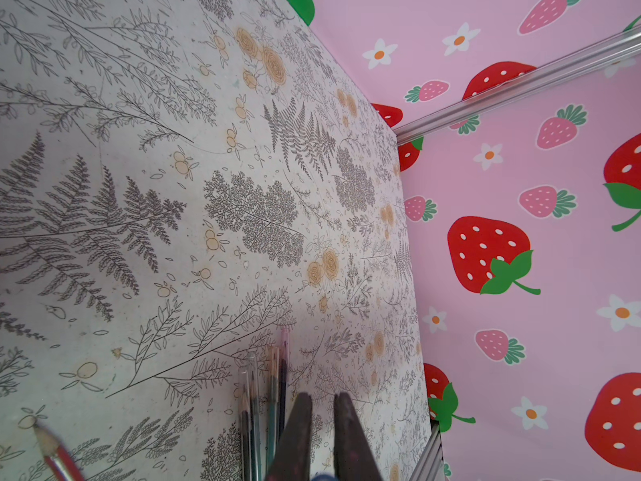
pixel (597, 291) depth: 50.2 cm
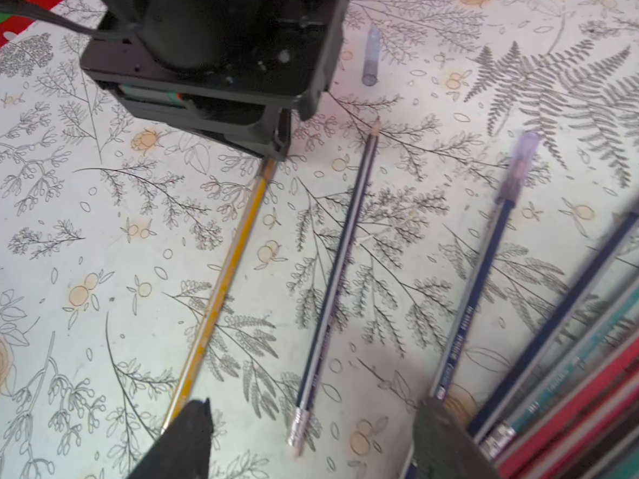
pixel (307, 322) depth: 19.3 cm
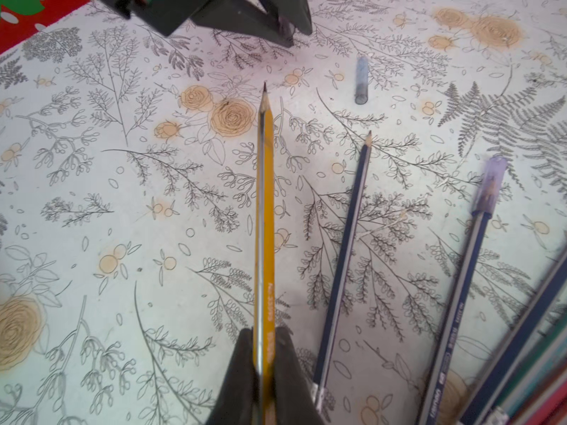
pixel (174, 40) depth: 23.2 cm
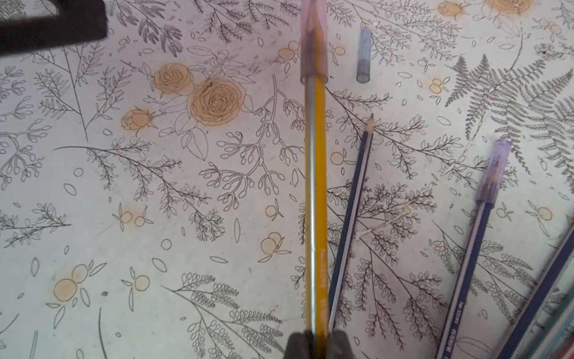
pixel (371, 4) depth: 26.3 cm
